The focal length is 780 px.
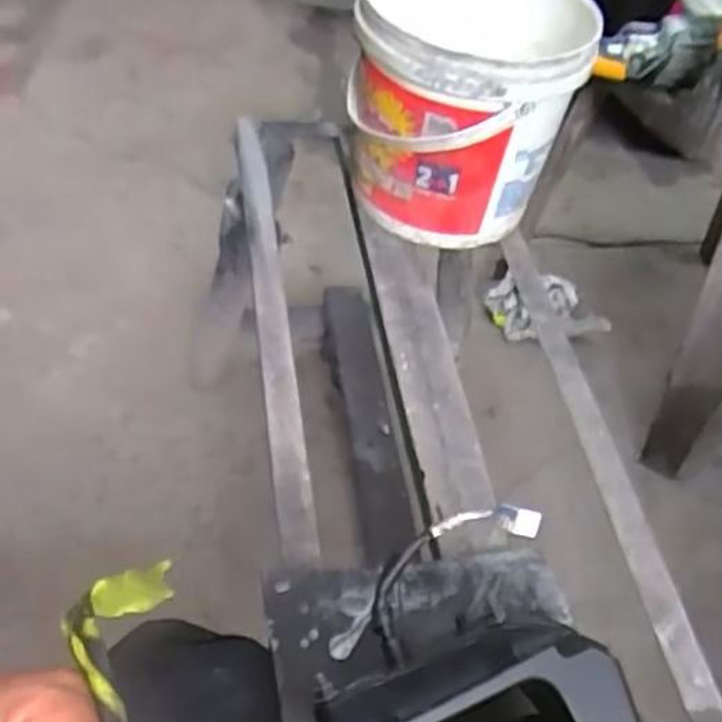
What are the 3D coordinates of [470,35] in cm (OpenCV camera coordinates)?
(9.6, -27.9, 71.5)

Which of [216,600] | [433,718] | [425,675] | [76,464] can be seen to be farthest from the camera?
[76,464]

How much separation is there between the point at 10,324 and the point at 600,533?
885 millimetres

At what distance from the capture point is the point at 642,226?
4.861 feet

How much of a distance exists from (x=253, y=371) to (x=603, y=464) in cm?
56.6

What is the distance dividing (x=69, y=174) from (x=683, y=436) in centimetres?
118.0

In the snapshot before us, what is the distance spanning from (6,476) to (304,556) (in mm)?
669

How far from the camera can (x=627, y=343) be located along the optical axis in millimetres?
1224

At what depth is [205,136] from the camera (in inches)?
60.89

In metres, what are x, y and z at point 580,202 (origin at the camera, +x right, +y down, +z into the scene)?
(0.399, -0.282, 1.462)

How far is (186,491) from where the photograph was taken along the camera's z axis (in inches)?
39.72

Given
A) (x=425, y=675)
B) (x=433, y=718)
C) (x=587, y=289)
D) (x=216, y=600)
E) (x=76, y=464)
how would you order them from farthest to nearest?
(x=587, y=289) > (x=76, y=464) > (x=216, y=600) > (x=425, y=675) > (x=433, y=718)

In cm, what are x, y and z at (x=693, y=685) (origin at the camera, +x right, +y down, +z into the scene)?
(20.9, 20.4, 47.1)

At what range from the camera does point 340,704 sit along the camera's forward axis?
13.61 inches

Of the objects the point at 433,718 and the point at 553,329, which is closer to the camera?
the point at 433,718

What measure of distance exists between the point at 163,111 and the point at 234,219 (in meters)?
0.976

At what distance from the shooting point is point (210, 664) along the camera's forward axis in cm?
56.1

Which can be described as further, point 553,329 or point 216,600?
point 216,600

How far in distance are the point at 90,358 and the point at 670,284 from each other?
933 millimetres

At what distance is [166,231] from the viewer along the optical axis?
1372mm

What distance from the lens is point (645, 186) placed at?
1.522m

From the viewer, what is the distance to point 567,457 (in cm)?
101.6
